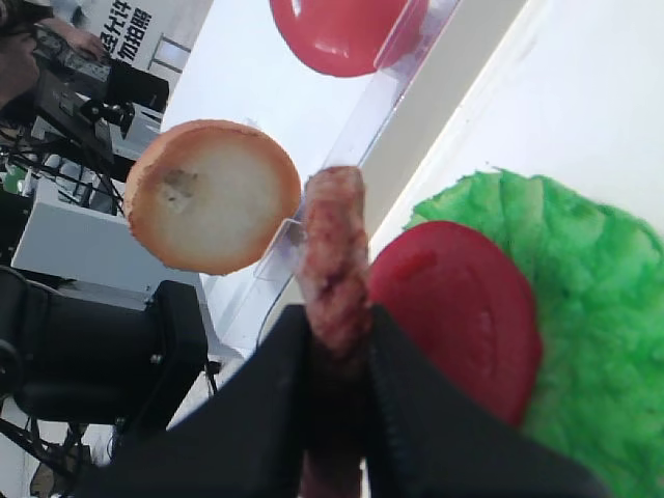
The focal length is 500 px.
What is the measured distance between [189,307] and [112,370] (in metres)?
0.075

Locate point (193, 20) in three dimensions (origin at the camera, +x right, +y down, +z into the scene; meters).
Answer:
(-0.768, -1.154, 2.771)

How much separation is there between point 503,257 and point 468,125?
9.1 centimetres

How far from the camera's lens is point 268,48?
1.435 ft

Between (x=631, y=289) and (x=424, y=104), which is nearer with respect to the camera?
(x=631, y=289)

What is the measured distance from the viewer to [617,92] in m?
0.171

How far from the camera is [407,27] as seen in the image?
0.245 m

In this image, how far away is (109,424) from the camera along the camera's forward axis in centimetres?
43.2

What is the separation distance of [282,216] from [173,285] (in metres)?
0.195

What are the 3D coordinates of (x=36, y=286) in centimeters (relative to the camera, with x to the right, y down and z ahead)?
(-24.2, 4.4, 41.5)

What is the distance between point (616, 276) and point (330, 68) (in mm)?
168

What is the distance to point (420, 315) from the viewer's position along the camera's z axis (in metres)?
0.172

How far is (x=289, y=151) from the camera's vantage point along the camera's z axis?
358 mm

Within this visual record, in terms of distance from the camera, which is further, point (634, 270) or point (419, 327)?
point (419, 327)

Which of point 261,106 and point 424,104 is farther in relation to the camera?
point 261,106

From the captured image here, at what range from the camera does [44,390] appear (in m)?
0.380

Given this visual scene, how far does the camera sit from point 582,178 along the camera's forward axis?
0.173 m

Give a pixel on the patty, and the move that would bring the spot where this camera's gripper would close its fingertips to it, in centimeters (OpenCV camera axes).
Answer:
(335, 259), offset (0.1, -2.0, -2.2)
